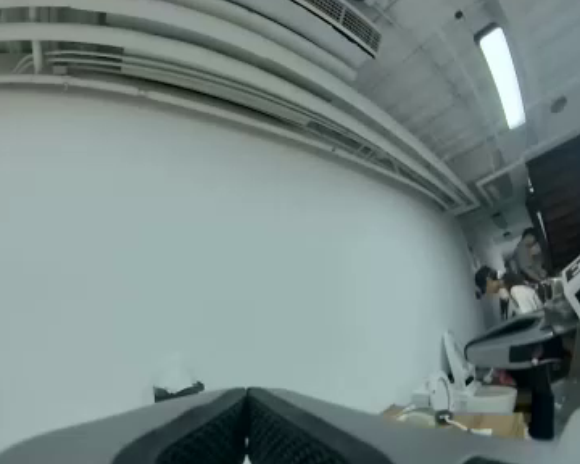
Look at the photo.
[request] Camera-to-point at (x=426, y=271) range?
[reply] 225 cm
[request] Depth reading at the point at (x=390, y=398)?
[reply] 134 cm
[request] how far away is the point at (x=292, y=329) from the camera in this shot
[reply] 109 cm
[request] How much distance lies between the point at (x=292, y=329) and the point at (x=390, y=398), point to point?
[reply] 94 cm
[request] Relative to the camera, is the point at (x=451, y=226) farther off than the point at (x=261, y=149)?
[reply] yep
[request] Let me check the distance from the point at (x=451, y=226) to the point at (x=426, y=271).
[reply] 165 cm
[request] What distance separates the point at (x=430, y=393) from the camera?
[reply] 128 cm
[request] How far do you reckon the point at (x=261, y=149) is from the point at (x=190, y=352)?
[reply] 118 cm
